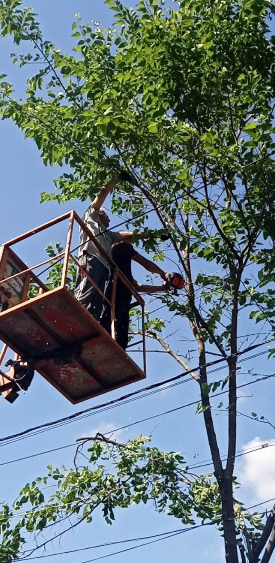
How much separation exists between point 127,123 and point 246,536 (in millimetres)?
5113

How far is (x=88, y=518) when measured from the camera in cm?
1000

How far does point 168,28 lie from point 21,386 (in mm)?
4674

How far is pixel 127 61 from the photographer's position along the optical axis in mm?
9306

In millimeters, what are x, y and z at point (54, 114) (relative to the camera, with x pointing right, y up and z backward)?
(-1152, 2318, -10453)

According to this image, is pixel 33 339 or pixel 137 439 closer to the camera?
pixel 33 339

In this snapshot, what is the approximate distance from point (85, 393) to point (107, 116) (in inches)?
133

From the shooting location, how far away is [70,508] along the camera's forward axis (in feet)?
33.1

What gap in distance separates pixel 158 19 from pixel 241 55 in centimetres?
111

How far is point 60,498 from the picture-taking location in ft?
33.5

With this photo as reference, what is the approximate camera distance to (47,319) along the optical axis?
783 centimetres

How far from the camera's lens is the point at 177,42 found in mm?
9124

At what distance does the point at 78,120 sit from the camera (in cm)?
1020

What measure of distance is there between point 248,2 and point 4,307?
15.3 ft

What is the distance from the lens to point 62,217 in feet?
27.1

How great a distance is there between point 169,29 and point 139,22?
804mm

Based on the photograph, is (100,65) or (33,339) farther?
(100,65)

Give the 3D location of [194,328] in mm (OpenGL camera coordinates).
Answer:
(792, -655, -10161)

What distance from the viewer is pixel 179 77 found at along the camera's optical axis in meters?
9.14

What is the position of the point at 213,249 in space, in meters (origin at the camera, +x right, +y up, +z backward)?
(0.99, 0.42, -9.60)
